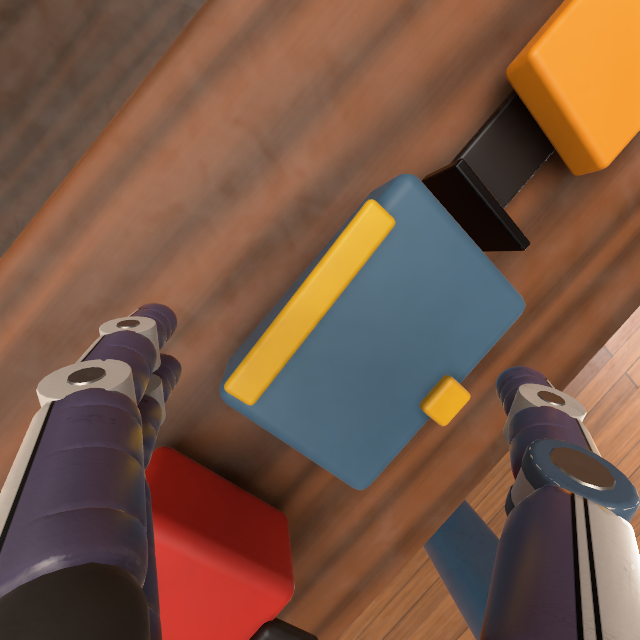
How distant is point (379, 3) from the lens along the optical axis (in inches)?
8.24

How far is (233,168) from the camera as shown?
213 millimetres

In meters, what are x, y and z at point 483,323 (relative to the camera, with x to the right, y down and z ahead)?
(0.108, 0.002, 0.200)

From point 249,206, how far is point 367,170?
9.3 centimetres

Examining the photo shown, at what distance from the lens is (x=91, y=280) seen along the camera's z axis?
0.693 ft

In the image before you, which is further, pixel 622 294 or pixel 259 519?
pixel 622 294

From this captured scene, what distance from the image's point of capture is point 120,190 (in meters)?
0.203

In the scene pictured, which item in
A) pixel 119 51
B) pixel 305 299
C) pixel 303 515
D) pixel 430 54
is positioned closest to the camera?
pixel 305 299

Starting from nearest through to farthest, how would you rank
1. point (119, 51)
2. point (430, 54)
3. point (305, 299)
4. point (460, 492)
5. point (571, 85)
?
point (305, 299) < point (571, 85) < point (430, 54) < point (460, 492) < point (119, 51)

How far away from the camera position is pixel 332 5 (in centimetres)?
20.4

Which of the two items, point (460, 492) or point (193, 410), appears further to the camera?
point (460, 492)

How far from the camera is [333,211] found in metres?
0.232

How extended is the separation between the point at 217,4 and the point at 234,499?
339 millimetres

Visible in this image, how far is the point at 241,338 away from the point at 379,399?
0.376ft

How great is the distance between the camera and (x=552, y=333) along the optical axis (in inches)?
11.50

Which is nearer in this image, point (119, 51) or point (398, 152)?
point (398, 152)

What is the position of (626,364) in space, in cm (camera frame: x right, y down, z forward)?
(143.7, 20.9, 142.0)

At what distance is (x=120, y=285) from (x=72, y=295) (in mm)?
32

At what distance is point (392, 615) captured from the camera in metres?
1.469

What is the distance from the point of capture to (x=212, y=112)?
0.204 m

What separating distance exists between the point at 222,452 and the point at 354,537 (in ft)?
0.527

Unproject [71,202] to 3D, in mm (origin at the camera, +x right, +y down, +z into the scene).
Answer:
(-164, -78, 200)

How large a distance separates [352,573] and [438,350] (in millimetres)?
264
